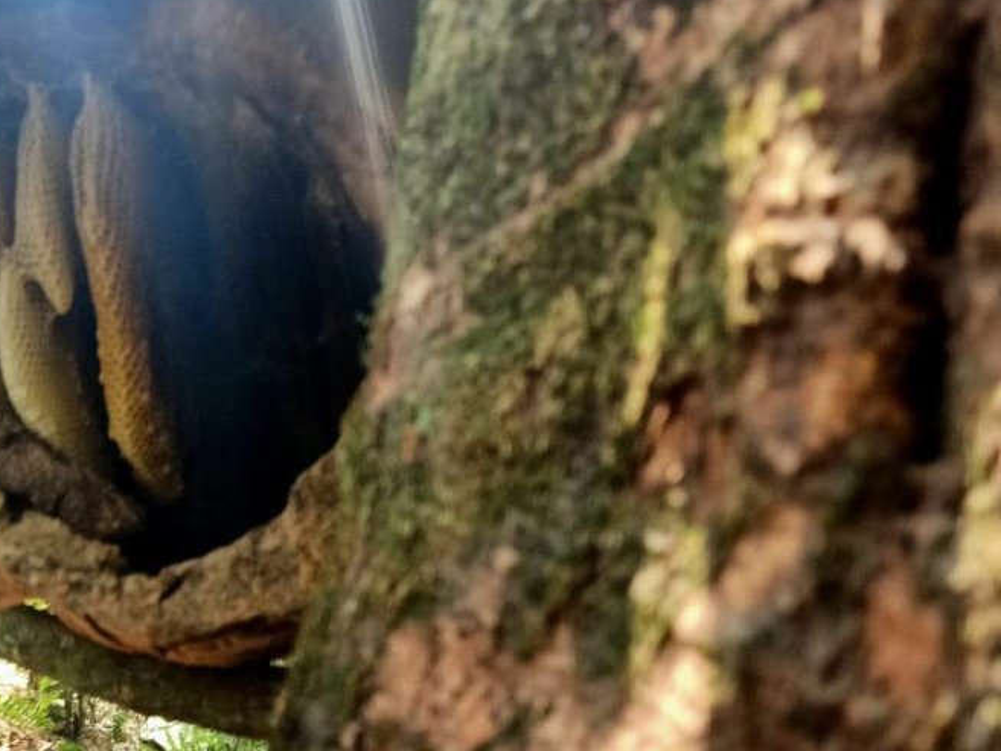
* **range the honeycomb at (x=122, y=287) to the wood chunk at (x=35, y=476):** 10.3 centimeters.
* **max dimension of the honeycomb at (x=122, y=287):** 21.1 centimeters.
